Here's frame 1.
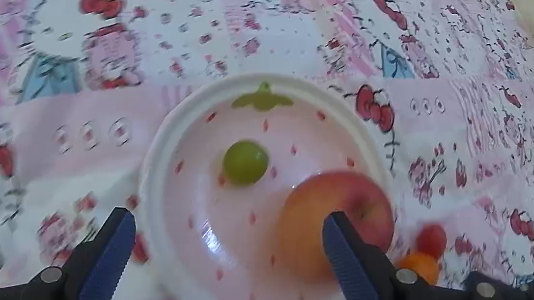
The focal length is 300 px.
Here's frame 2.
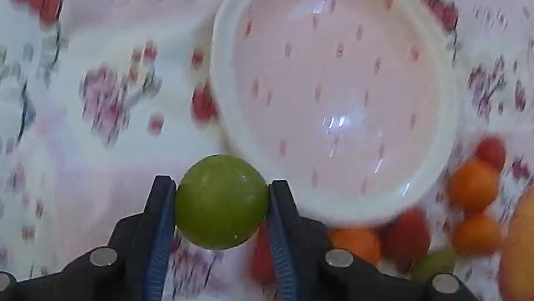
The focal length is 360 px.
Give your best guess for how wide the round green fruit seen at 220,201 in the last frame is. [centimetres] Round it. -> Around 3 cm, I'd say.
